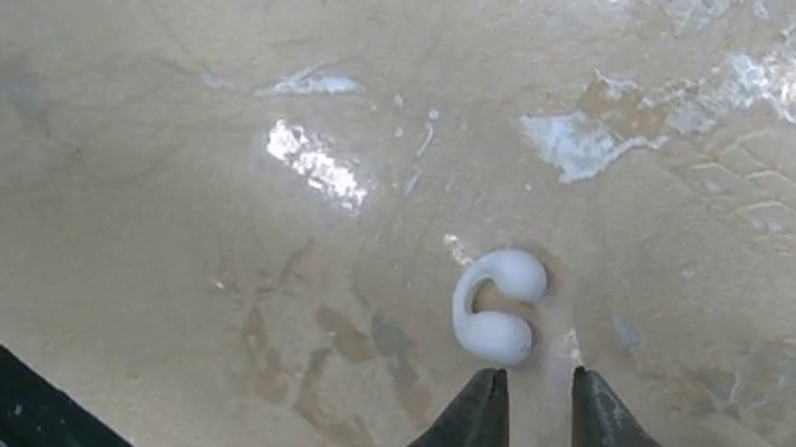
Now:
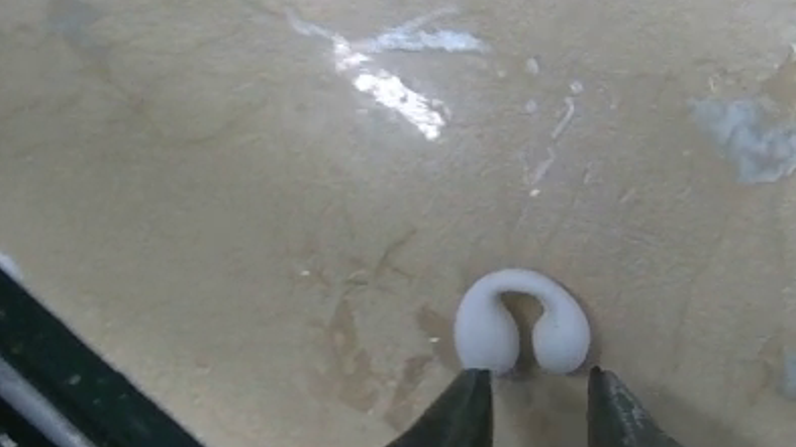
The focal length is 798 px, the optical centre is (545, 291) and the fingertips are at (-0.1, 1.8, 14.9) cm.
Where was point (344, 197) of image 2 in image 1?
[252, 218]
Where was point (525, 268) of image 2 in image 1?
[403, 264]
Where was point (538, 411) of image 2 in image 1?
[422, 386]
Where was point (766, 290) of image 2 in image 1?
[594, 265]
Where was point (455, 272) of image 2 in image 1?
[346, 273]
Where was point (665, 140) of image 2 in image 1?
[506, 151]
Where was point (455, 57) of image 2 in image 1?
[337, 97]
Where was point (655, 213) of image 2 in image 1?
[503, 211]
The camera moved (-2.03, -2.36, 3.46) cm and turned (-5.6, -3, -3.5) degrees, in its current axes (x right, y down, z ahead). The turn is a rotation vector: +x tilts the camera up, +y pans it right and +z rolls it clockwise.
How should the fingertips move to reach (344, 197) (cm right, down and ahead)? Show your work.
In image 1: (252, 218)
Lens distortion: small
With the camera's turn undone = (252, 218) rotated by (5.6, 3, 3.5) degrees = (302, 124)
Shift in y = 124 - 197 = -73 px
Pixels from centre = 124 - 291 = -167 px
Depth = (focal length * move down - pixels from centre * move ahead) / shift = (798 * (-2.36) - (-167) * 3.46) / (-73) = (-1883.28 - (-577.82)) / (-73) = -1305.46 / (-73) = 17.9 cm
Right of the camera = (x - centre x) * depth / focal length = (344 - 545) * 17.9 / 798 = -4.5 cm
Down from the camera = (y - centre y) * depth / focal length = (197 - 291) * 17.9 / 798 = -2.1 cm
From the fingertips = (right, down, depth) - fingertips = (-4.5, -2.1, 17.9) - (-0.1, 1.8, 14.9) = (-4.4, -3.9, 3.0) cm
Between the fingers? no
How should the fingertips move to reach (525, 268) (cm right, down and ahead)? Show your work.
In image 1: (403, 264)
Lens distortion: small
With the camera's turn undone = (403, 264) rotated by (5.6, 3, 3.5) degrees = (449, 179)
Shift in y = 179 - 268 = -89 px
Pixels from centre = 179 - 291 = -112 px
Depth = (focal length * move down - pixels from centre * move ahead) / shift = (798 * (-2.36) - (-112) * 3.46) / (-89) = (-1883.28 - (-387.52)) / (-89) = -1495.76 / (-89) = 16.8 cm
Right of the camera = (x - centre x) * depth / focal length = (525 - 545) * 16.8 / 798 = -0.4 cm
Down from the camera = (y - centre y) * depth / focal length = (268 - 291) * 16.8 / 798 = -0.5 cm
From the fingertips = (right, down, depth) - fingertips = (-0.4, -0.5, 16.8) - (-0.1, 1.8, 14.9) = (-0.3, -2.3, 1.9) cm
Between the fingers? no
